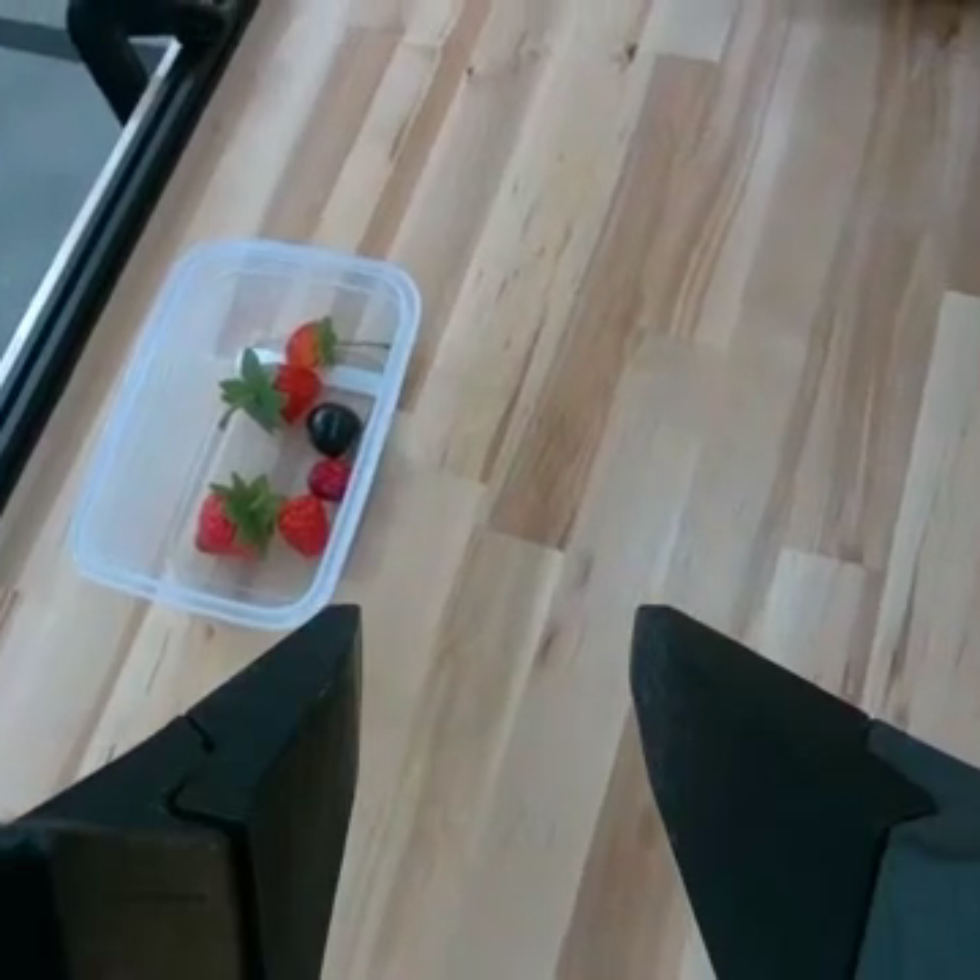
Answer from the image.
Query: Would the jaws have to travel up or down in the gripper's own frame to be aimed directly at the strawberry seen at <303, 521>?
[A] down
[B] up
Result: A
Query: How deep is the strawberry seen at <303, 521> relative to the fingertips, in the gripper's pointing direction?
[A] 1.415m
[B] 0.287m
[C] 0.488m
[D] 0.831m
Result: B
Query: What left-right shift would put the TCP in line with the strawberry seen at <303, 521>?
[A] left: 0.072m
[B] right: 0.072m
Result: A
